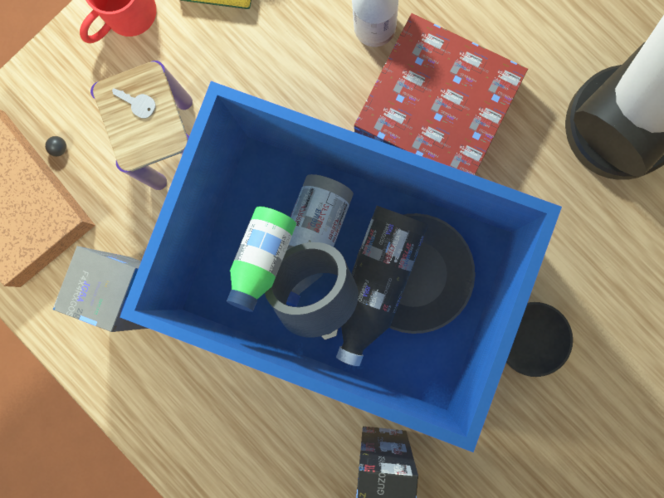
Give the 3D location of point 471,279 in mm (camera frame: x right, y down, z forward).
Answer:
(171, 37, 1029)

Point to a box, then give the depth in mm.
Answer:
(98, 289), 881 mm

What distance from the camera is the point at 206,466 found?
1055 millimetres

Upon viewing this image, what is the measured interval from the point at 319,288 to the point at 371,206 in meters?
0.12

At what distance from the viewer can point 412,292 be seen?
105.0 cm

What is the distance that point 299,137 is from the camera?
93.4 cm

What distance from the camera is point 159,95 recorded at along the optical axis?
3.081 feet

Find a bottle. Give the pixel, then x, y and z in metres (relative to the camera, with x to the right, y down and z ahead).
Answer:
[380,279], at (0.056, 0.035, 0.964)

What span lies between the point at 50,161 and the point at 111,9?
0.21m

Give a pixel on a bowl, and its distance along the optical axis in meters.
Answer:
(540,341), 1.041 meters

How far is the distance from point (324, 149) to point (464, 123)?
0.599 feet

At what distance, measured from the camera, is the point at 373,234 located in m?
0.97

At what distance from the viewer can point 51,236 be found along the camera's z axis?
1.03m

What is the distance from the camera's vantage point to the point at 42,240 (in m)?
1.03

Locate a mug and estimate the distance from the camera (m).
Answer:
(119, 20), 1.037 m

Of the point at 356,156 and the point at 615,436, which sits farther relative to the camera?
the point at 615,436

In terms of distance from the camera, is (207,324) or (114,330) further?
(207,324)

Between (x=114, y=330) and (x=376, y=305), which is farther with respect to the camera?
(x=376, y=305)

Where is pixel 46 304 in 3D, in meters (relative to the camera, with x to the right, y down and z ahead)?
(-0.368, 0.071, 1.079)

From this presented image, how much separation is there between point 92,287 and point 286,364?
0.22 meters

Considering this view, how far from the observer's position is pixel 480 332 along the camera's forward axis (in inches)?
39.46
